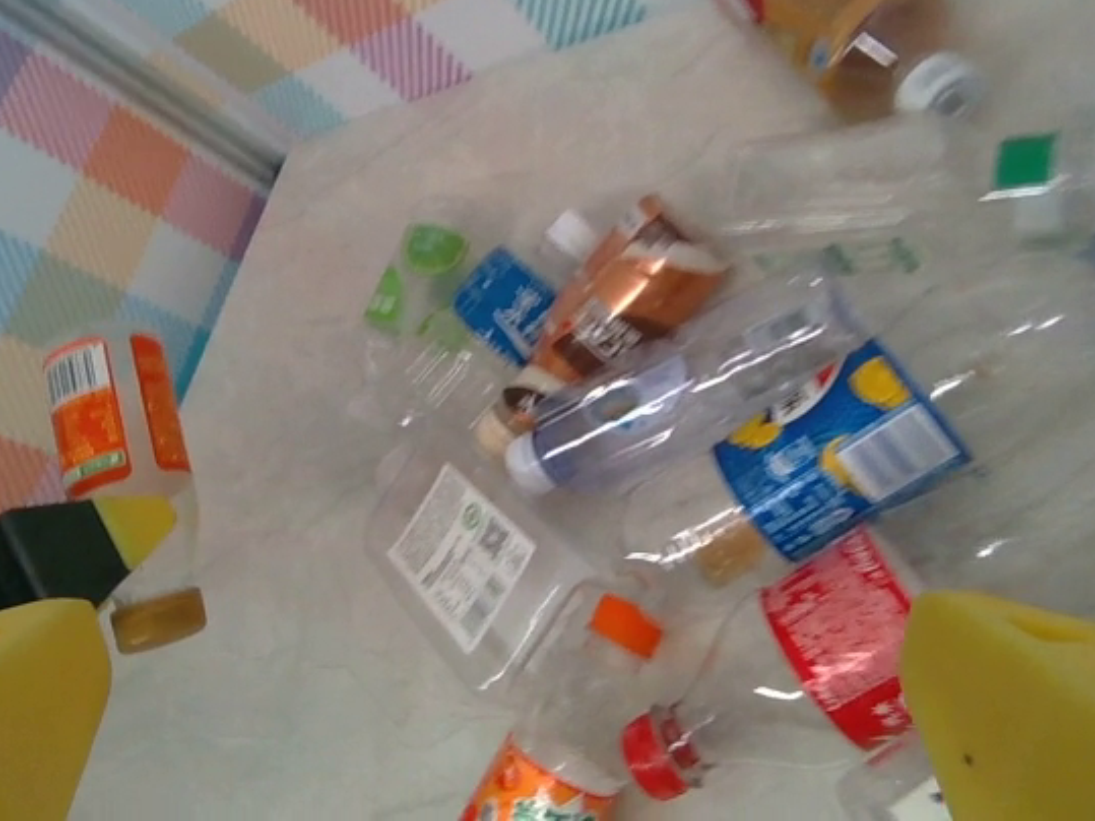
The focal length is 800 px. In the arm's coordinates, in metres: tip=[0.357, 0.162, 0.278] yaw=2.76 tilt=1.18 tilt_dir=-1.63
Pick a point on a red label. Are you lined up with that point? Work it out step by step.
Red label: pixel (838, 612)
Where the gripper would land if lowered vertically: (995, 800)
Gap right in the image ≈ -0.018 m
Gap up in the image ≈ 0.051 m
Image right, in the arm's axes = (cos(yaw), sin(yaw)) = (cos(2.76), sin(2.76)) = (-0.928, 0.372)
Image up, in the arm's axes = (-sin(yaw), cos(yaw)) = (-0.372, -0.928)
Move = gap right * image right + gap up * image up = -0.018 * (-0.928, 0.372) + 0.051 * (-0.372, -0.928) = (-0.002, -0.054) m
Target = tip + move = (0.357, 0.162) + (-0.002, -0.054) = (0.355, 0.108) m
Distance to move = sqrt((-0.002)^2 + (-0.054)^2) = 0.054 m
Lined up (within 0.02 m)? 0.054 >= 0.02, so no
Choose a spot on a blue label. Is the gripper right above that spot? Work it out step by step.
Blue label: pixel (848, 450)
Where the gripper would land if lowered vertically: (995, 800)
Gap right in the image ≈ -0.002 m
Gap up in the image ≈ 0.107 m
Image right, in the arm's axes = (cos(yaw), sin(yaw)) = (cos(2.76), sin(2.76)) = (-0.928, 0.372)
Image up, in the arm's axes = (-sin(yaw), cos(yaw)) = (-0.372, -0.928)
Move = gap right * image right + gap up * image up = -0.002 * (-0.928, 0.372) + 0.107 * (-0.372, -0.928) = (-0.038, -0.100) m
Target = tip + move = (0.357, 0.162) + (-0.038, -0.100) = (0.319, 0.062) m
Distance to move = sqrt((-0.038)^2 + (-0.100)^2) = 0.107 m
Lined up (within 0.02 m)? 0.107 >= 0.02, so no
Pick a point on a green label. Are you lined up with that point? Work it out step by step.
Green label: pixel (431, 246)
Where the gripper would land if lowered vertically: (995, 800)
Gap right in the image ≈ -0.215 m
Gap up in the image ≈ 0.321 m
Image right, in the arm's axes = (cos(yaw), sin(yaw)) = (cos(2.76), sin(2.76)) = (-0.928, 0.372)
Image up, in the arm's axes = (-sin(yaw), cos(yaw)) = (-0.372, -0.928)
Move = gap right * image right + gap up * image up = -0.215 * (-0.928, 0.372) + 0.321 * (-0.372, -0.928) = (0.080, -0.378) m
Target = tip + move = (0.357, 0.162) + (0.080, -0.378) = (0.437, -0.216) m
Distance to move = sqrt(0.080^2 + (-0.378)^2) = 0.386 m
Lined up (within 0.02 m)? 0.386 >= 0.02, so no
